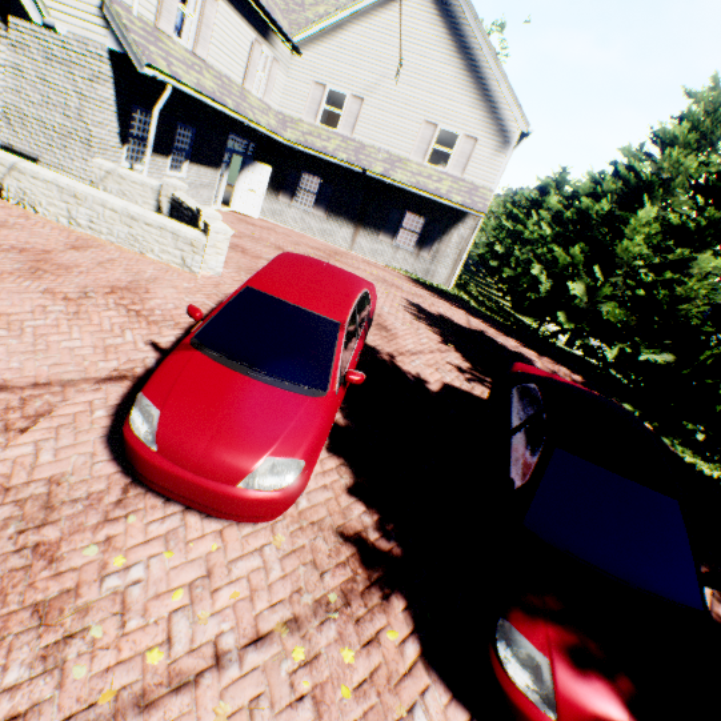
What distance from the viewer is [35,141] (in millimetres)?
10146

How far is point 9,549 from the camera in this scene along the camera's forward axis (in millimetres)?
3344

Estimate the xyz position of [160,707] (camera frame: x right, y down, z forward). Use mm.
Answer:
(-1364, 2342, 2916)

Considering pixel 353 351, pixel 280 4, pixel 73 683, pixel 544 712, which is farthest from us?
pixel 280 4

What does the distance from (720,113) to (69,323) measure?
2232 centimetres

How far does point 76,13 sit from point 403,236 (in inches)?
640

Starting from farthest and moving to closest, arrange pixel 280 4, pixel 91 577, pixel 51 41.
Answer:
pixel 280 4 → pixel 51 41 → pixel 91 577

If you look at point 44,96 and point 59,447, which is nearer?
point 59,447

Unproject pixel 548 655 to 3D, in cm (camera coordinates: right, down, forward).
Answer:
(136, 215, 328)

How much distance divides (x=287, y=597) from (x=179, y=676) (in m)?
0.99

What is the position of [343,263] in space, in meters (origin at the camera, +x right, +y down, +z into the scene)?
(-0.65, -3.48, 14.99)

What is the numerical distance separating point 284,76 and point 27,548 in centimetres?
1973

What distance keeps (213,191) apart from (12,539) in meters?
15.2

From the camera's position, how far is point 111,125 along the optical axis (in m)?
10.2

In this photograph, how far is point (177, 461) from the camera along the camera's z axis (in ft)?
12.3

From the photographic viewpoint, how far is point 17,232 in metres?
7.17

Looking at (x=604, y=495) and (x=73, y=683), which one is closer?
(x=73, y=683)

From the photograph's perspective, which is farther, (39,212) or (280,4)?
(280,4)

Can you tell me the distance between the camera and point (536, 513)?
4.09 metres

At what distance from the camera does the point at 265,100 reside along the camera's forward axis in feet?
54.8

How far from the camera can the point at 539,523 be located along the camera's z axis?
4.04 metres

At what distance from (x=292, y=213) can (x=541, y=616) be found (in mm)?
18846

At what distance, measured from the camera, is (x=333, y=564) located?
166 inches
